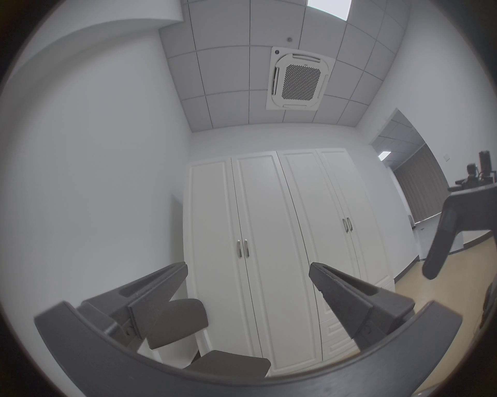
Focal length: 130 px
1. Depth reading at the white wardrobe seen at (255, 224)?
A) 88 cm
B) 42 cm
A) 88 cm
